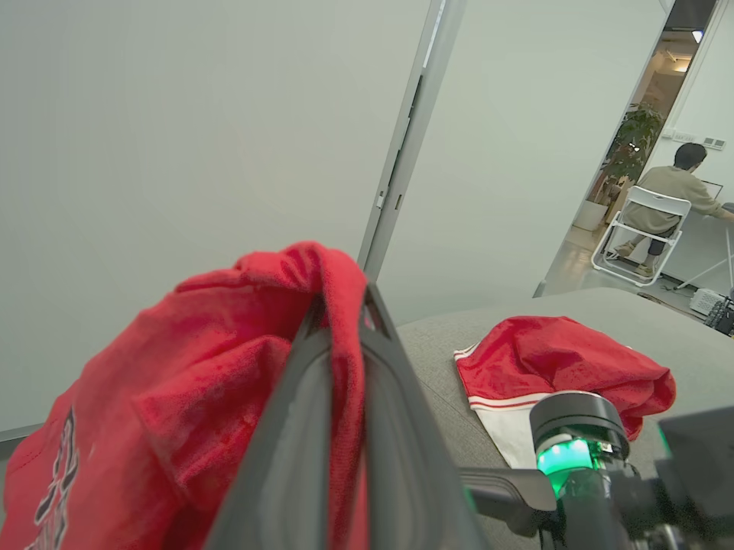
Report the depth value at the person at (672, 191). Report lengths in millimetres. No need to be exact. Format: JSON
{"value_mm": 3010}

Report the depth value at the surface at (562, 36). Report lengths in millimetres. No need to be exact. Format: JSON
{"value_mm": 909}

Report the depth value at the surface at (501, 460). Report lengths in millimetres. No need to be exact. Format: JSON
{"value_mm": 423}

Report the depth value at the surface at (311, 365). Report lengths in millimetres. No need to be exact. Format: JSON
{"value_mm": 74}

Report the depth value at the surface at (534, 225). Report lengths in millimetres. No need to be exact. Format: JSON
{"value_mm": 1289}

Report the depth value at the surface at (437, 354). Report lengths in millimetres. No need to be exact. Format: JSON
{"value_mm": 547}

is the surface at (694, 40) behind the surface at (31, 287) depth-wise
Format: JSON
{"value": true}

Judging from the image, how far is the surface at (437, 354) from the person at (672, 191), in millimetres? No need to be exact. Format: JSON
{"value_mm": 3454}

